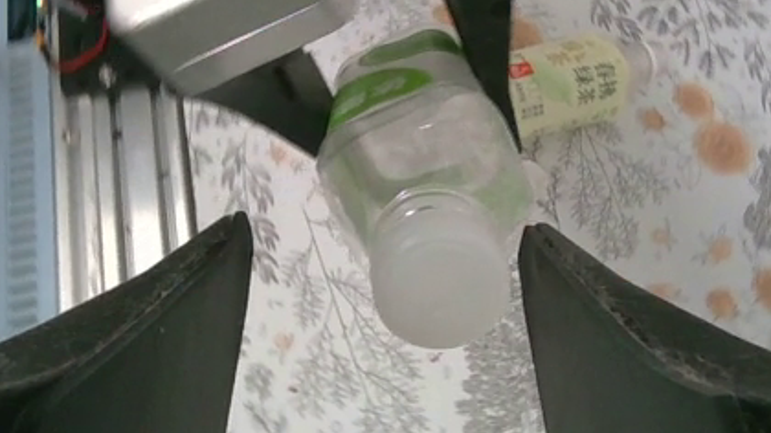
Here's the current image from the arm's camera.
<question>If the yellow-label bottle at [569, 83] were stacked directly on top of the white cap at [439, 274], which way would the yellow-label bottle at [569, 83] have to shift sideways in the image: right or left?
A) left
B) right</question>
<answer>A</answer>
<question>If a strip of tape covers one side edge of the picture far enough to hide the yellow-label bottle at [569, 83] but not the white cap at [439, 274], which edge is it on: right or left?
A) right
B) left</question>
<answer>A</answer>
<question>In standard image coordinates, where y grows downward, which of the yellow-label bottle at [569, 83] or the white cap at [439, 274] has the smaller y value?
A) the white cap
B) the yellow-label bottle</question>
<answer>B</answer>
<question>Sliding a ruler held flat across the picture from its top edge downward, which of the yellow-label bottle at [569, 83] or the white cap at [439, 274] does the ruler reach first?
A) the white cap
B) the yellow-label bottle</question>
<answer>B</answer>
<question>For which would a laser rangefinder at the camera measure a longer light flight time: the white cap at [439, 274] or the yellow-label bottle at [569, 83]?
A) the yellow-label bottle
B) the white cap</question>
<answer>A</answer>
